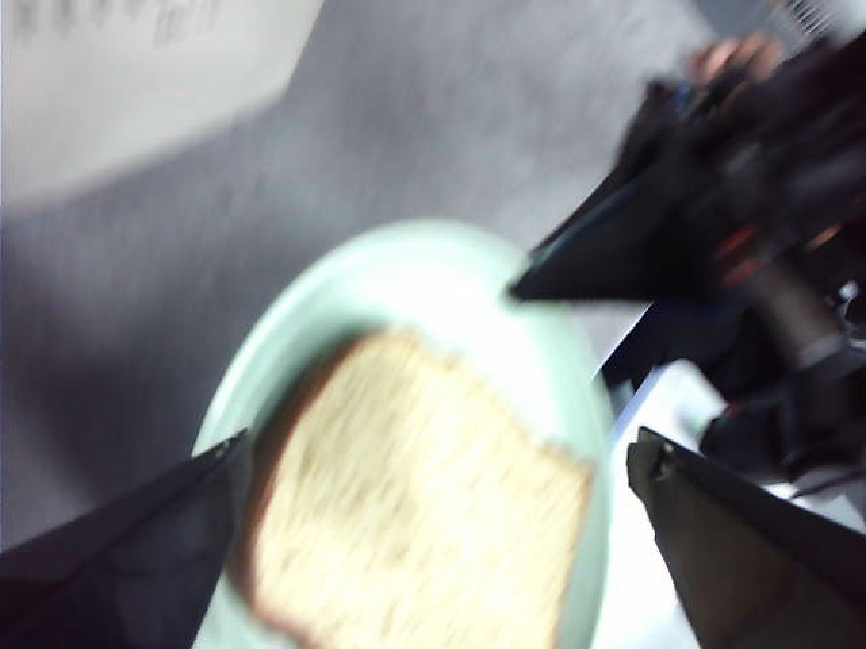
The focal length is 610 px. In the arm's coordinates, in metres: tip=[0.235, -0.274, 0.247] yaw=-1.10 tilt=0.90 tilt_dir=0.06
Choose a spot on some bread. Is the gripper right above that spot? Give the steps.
Bread: pixel (418, 527)
Where the gripper would land: (373, 503)
Offset right in the image ≈ 0.013 m
Offset up in the image ≈ -0.005 m
Image right, in the arm's axes = (cos(yaw), sin(yaw)) = (cos(-1.10), sin(-1.10)) = (0.454, -0.891)
Image up, in the arm's axes = (-sin(yaw), cos(yaw)) = (0.891, 0.454)
Move = offset right × image right + offset up × image up = 0.013 × (0.454, -0.891) + (-0.005) × (0.891, 0.454) = (0.001, -0.014) m
Target = tip + move = (0.235, -0.274) + (0.001, -0.014) = (0.236, -0.288) m
Length of the move = √(0.001² + (-0.014)²) = 0.014 m
Lined up (within 0.02 m)? 0.014 < 0.02, so yes
